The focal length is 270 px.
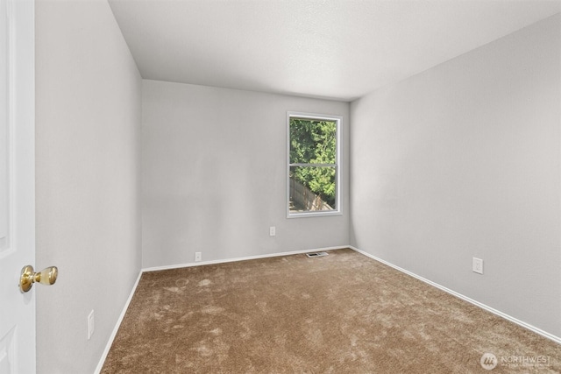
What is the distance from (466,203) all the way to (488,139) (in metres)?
0.62

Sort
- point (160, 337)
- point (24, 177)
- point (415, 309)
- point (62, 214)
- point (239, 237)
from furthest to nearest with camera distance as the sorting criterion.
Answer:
point (239, 237) > point (415, 309) > point (160, 337) > point (62, 214) > point (24, 177)

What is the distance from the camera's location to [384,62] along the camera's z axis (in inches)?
113

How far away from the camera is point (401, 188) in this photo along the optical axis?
342 centimetres

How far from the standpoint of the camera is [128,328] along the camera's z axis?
6.93 ft

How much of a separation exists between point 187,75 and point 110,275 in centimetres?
235

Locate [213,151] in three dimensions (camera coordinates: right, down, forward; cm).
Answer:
(-90, -48, 364)

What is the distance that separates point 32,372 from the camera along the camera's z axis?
0.75 meters

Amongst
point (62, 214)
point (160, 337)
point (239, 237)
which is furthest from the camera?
point (239, 237)

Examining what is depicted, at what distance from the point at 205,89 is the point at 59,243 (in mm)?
2867

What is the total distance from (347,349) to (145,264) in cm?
264

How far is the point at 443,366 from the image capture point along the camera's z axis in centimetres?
170

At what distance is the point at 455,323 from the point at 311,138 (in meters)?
2.94

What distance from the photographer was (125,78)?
95.7 inches

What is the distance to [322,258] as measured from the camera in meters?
3.85

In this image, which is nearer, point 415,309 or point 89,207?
point 89,207

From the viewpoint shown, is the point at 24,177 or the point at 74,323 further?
the point at 74,323

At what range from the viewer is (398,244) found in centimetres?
345

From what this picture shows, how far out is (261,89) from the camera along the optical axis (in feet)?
12.3

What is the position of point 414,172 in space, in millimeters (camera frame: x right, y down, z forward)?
(1591, -167, 3225)

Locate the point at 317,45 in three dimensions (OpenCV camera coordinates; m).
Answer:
(0.34, -1.29, 2.47)

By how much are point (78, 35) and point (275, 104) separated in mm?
2766
